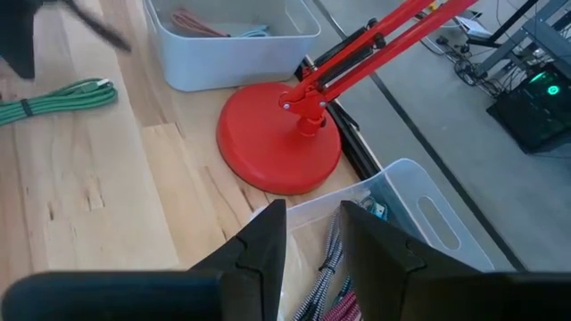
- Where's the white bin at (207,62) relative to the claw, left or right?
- Left.
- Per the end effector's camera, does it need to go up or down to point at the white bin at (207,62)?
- Up.
